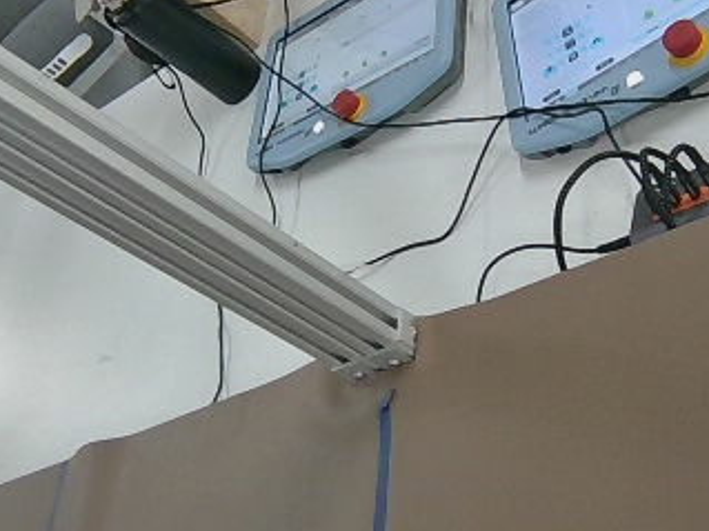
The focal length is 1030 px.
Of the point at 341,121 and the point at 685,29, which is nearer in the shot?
the point at 685,29

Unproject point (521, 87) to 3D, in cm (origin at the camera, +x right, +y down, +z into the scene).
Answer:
(14.8, -15.8, 89.8)

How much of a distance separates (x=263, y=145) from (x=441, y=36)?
259 millimetres

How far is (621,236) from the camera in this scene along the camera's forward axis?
30.40 inches

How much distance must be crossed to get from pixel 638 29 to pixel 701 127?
10.9cm

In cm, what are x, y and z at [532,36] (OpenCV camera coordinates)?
(16.2, -20.9, 92.0)

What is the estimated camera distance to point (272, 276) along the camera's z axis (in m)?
0.64

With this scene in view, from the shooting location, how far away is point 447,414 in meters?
0.68

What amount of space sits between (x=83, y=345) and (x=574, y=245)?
0.71m

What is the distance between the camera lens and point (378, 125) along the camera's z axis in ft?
3.41

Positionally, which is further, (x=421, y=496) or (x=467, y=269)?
(x=467, y=269)

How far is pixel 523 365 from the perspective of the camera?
2.134 feet

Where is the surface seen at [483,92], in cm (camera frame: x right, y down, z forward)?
(12.4, -16.7, 97.8)

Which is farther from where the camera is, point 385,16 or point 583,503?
point 385,16

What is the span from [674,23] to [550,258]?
215 millimetres

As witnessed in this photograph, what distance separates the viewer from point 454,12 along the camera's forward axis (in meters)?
1.02

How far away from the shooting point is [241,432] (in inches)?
32.34

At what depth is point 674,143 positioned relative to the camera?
78.0 cm

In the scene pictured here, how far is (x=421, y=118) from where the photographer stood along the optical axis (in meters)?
1.03

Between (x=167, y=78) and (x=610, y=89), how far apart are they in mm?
836

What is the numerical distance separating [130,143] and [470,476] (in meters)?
0.29

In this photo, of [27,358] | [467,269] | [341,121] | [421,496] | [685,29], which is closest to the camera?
[421,496]

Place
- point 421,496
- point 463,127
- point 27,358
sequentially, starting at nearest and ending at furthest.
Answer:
point 421,496, point 463,127, point 27,358
